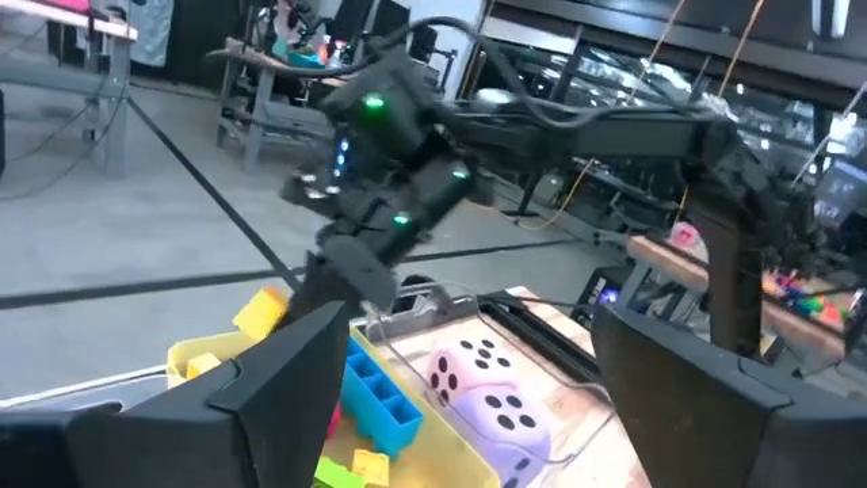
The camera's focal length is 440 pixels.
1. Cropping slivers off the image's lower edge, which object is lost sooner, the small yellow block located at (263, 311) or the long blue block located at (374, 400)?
The long blue block
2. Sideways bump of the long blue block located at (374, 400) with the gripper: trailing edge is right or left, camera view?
Right
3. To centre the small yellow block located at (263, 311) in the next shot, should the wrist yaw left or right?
Left
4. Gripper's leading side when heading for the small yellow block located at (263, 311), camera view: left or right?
Left
